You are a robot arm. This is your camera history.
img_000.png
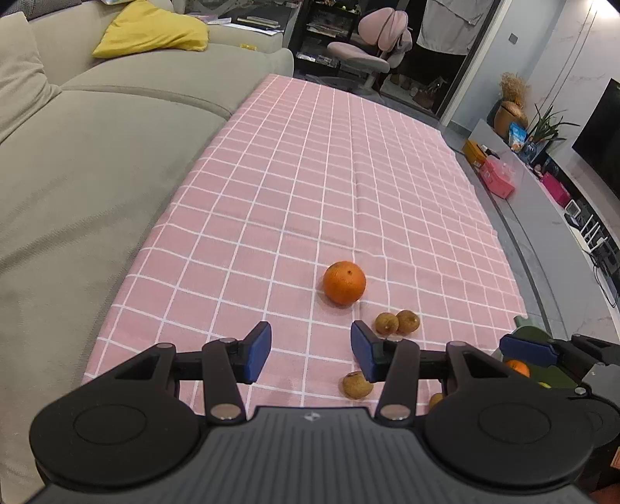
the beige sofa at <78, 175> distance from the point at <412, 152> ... 0.708 m.
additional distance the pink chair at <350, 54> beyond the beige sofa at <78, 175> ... 1.334 m.
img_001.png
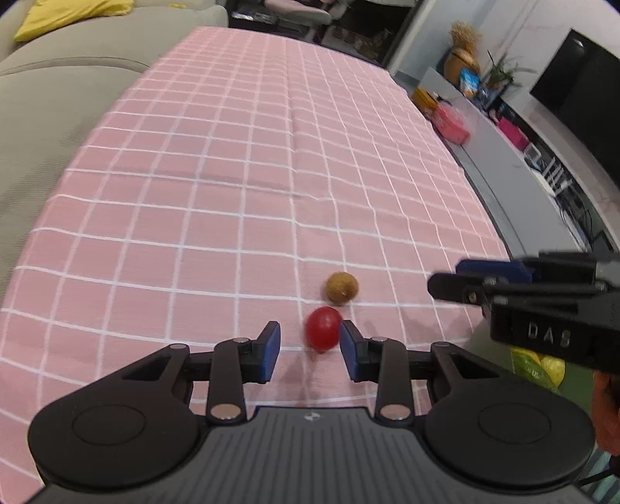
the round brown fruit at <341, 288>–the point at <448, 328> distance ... 0.127 m.
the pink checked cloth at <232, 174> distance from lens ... 0.269 m.
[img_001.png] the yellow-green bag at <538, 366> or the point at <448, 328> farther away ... The point at <448, 328>.
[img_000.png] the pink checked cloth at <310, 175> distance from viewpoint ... 0.453 m.
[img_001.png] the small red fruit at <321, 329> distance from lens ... 0.190 m.
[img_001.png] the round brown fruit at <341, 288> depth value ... 0.216 m.
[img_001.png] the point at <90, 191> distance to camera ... 0.201 m.
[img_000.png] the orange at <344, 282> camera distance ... 0.291 m.
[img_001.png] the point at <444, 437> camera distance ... 0.048 m.
